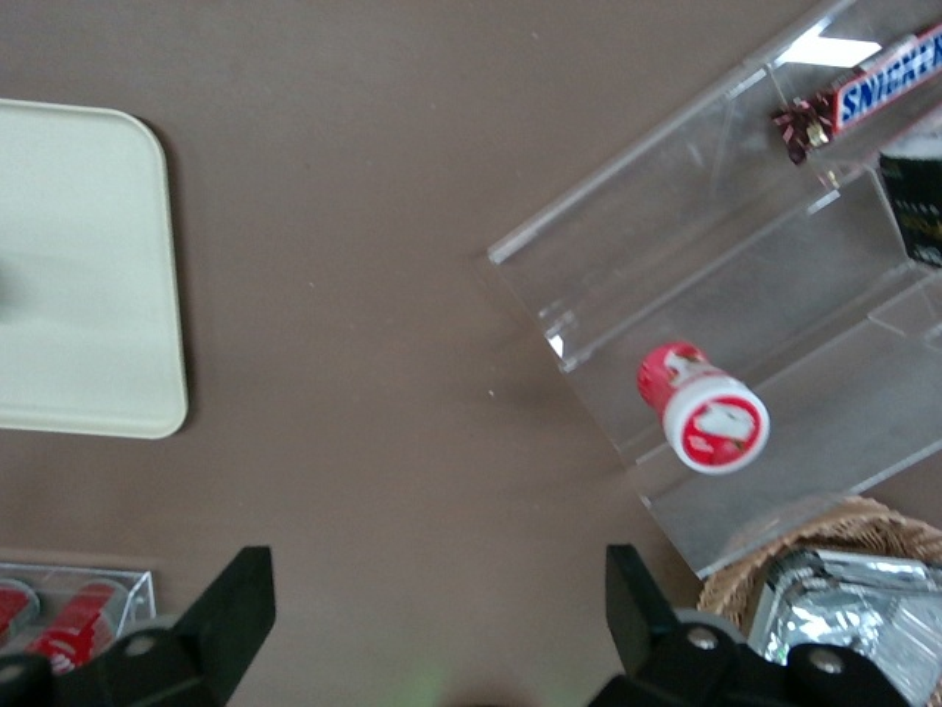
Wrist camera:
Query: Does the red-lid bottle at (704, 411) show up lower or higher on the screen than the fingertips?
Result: higher
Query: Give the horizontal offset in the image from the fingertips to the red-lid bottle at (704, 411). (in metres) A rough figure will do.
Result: 0.13 m right
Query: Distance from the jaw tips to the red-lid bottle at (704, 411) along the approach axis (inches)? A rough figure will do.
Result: 6 in
